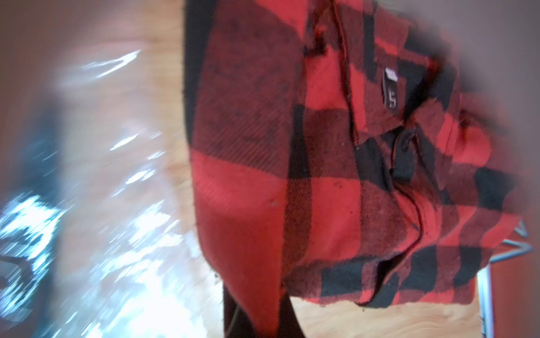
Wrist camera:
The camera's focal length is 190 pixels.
Prompt: If I'm looking through this camera, how far away is the spot at (x=86, y=192)? Answer in cm. Answer in JSON.
Response: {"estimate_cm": 19.8}

Prompt: If I'm looking through this camera, how far away is the spot at (x=93, y=77)? Answer in cm. Answer in JSON.
Response: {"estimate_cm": 19.7}

Prompt: If I'm looking through this camera, how far away is the spot at (x=242, y=293)? Answer in cm. Answer in JSON.
Response: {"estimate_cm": 7.1}

Prompt: If I'm looking through this camera, how far away is the spot at (x=348, y=40)? Answer in cm. Answer in JSON.
Response: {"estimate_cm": 18.2}

Prompt: If I'm looking through this camera, how far away is the spot at (x=124, y=21)? Answer in cm. Answer in JSON.
Response: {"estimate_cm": 20.0}

Prompt: If I'm looking through this camera, how far away is the spot at (x=86, y=294)? Answer in cm. Answer in JSON.
Response: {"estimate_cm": 19.9}

Prompt: Could you work out the distance between the spot at (x=86, y=294) and the spot at (x=86, y=192)? Answer in cm. Answer in JSON.
Response: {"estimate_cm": 10.0}

